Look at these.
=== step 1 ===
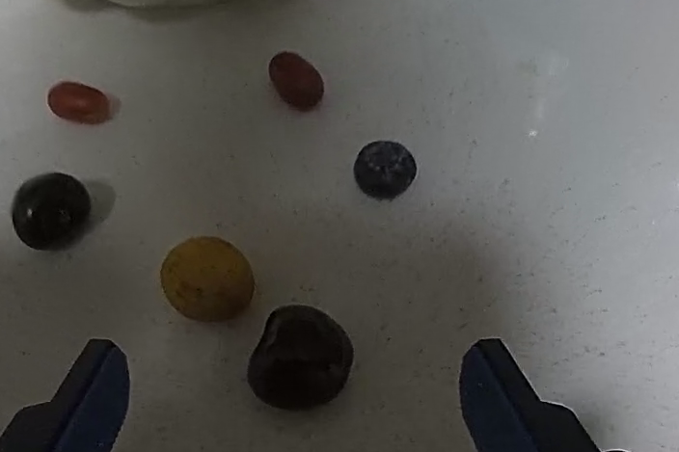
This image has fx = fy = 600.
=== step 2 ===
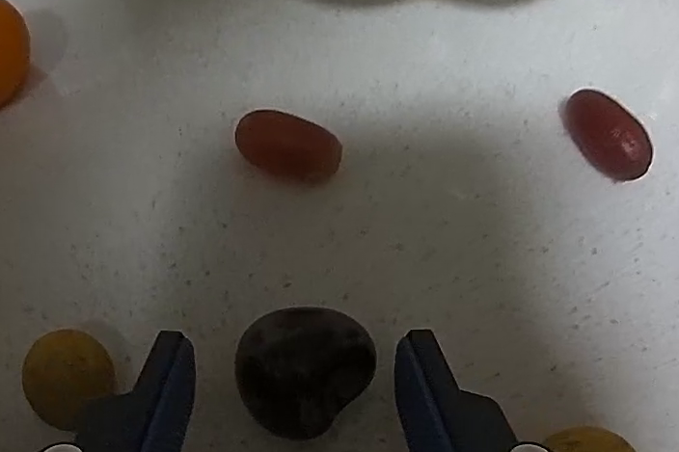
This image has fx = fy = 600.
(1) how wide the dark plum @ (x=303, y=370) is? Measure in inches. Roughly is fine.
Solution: 1
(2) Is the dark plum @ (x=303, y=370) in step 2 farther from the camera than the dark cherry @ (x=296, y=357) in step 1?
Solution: Nope.
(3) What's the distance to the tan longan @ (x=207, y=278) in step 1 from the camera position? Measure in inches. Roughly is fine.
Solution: 7
